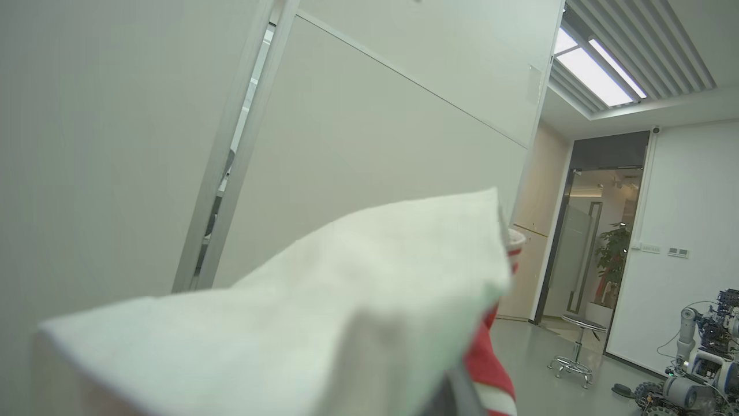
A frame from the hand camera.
- Find the distance between pixel [352, 68] and pixel [615, 101]. (in metres) Tell me briefly.
- Straight-line distance, pixel [352, 68] to pixel [615, 101]: 3.63 m.
- How far does pixel [615, 101] lie from the point of view of this shot? (in metres) Use a full sentence.
- Measured from the camera, pixel [615, 101] is 3.02 m away.
- Would pixel [428, 63] be farther from the viewpoint than pixel [547, 333]? Write 1 for yes and 0 for no.
- 0
- the depth at pixel [562, 102]? (in metres) Use a full sentence.
- The distance from the camera to pixel [562, 102] is 3.16 m.
- From the camera's point of view, which is nearer: pixel [620, 124] or pixel [352, 68]? Use a full sentence.
- Between pixel [620, 124] and pixel [352, 68], the one more in the foreground is pixel [352, 68].
- From where this photo was taken, how far away is pixel [577, 30]? (in metres) Use a full sentence.
- The picture puts pixel [577, 30] at a depth of 2.22 m.
